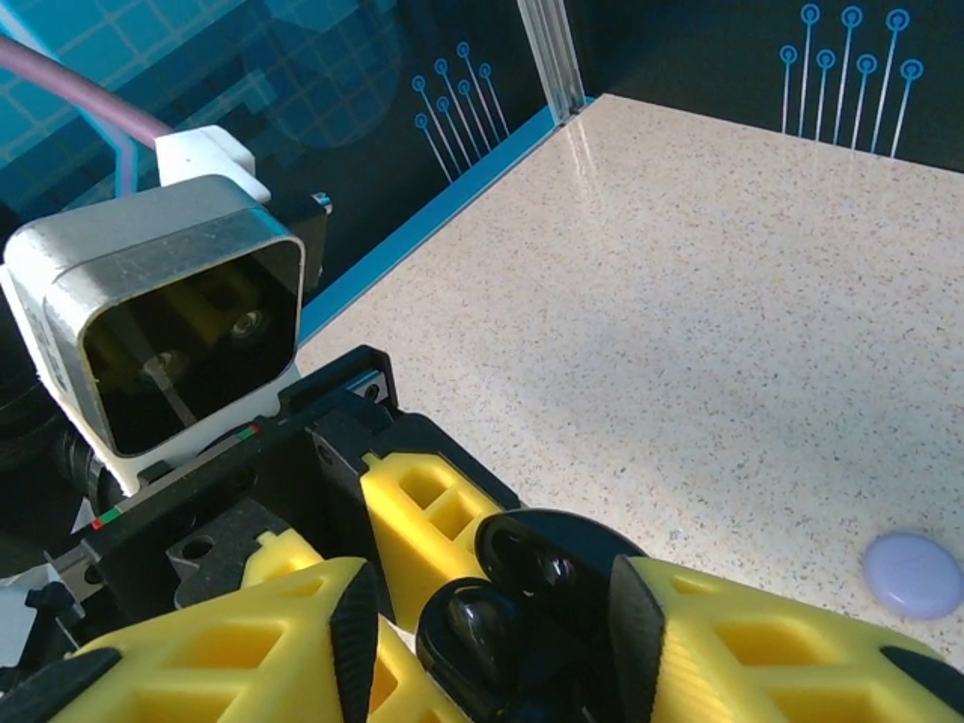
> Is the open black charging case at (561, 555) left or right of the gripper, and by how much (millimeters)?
12 mm right
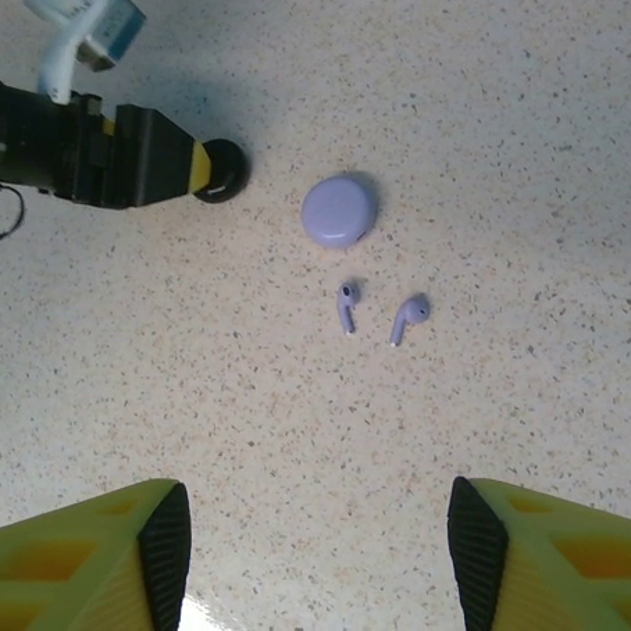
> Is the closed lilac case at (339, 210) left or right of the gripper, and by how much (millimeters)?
16 mm right
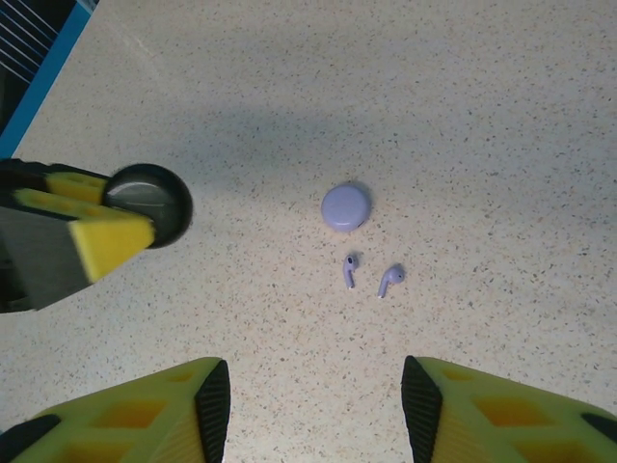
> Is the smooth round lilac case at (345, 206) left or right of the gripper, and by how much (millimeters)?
33 mm right
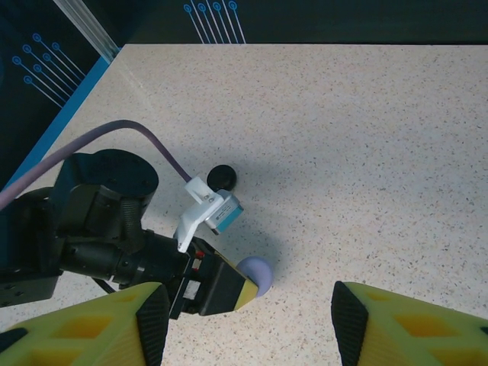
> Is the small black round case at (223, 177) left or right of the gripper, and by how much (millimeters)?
38 mm left
